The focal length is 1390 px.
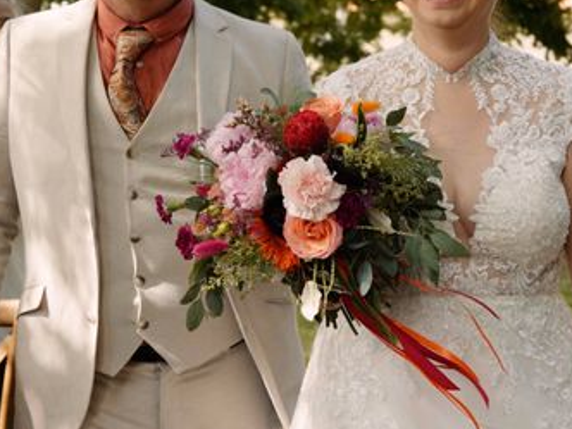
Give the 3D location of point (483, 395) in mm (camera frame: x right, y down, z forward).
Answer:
(432, 396, 3066)

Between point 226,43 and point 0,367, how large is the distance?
2294 millimetres

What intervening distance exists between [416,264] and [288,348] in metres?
0.74

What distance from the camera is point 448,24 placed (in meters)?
3.16

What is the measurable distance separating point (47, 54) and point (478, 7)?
114cm

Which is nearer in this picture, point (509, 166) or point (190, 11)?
point (509, 166)

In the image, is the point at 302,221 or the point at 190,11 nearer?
the point at 302,221

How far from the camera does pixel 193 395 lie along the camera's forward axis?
349 cm

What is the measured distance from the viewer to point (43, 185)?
138 inches

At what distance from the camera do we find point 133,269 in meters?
3.51

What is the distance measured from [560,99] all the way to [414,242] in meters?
0.57

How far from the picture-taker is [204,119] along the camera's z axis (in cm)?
348

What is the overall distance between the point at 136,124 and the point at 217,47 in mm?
290

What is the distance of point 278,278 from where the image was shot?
3.05 m

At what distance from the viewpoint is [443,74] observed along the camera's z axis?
325cm

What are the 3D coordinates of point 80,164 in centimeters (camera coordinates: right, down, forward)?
(-51, -12, 347)

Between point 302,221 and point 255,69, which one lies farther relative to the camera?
point 255,69

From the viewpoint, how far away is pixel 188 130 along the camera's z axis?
3511mm

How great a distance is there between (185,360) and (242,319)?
17 centimetres

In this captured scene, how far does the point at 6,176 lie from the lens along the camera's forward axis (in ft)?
11.9

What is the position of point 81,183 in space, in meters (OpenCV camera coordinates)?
(-0.50, -0.08, 3.46)
